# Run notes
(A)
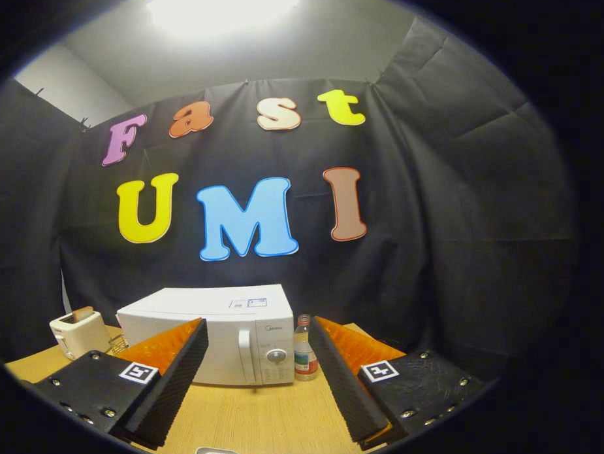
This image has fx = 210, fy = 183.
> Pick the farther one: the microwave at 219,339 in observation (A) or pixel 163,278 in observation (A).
Pixel 163,278 in observation (A).
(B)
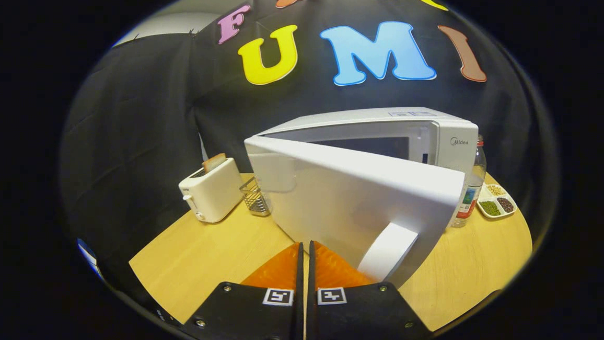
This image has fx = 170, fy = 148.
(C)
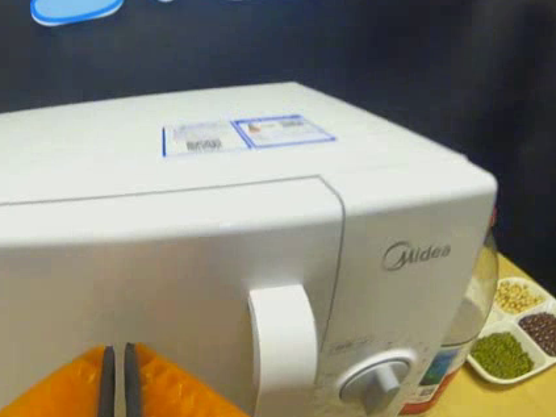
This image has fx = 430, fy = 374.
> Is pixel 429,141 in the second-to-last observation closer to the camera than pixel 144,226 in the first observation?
Yes.
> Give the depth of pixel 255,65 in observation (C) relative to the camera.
453 millimetres.
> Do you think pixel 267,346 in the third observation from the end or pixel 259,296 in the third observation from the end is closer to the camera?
Pixel 267,346 in the third observation from the end.
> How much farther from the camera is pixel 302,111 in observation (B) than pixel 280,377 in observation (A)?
263 millimetres.
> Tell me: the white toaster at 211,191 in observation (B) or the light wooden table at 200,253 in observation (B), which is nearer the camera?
The light wooden table.
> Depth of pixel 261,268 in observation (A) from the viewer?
708 millimetres.
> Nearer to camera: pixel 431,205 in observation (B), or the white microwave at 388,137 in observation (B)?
Pixel 431,205 in observation (B).
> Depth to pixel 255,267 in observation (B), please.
280 millimetres.
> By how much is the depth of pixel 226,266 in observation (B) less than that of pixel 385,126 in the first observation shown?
546 millimetres.
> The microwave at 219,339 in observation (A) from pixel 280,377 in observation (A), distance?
171 millimetres.
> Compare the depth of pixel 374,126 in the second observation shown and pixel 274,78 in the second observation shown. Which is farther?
Pixel 274,78 in the second observation shown.
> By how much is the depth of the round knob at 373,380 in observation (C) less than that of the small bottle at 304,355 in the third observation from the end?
199 millimetres.
